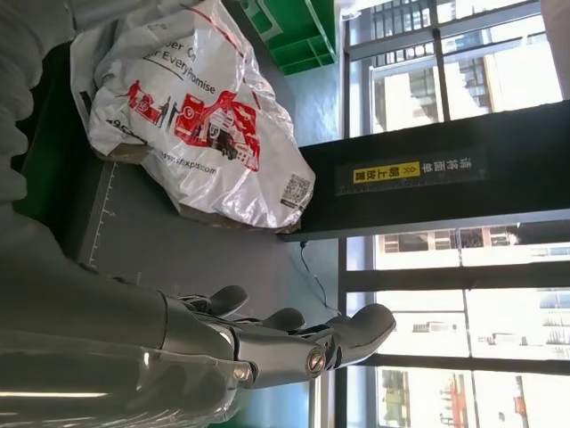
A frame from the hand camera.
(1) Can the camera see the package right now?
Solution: yes
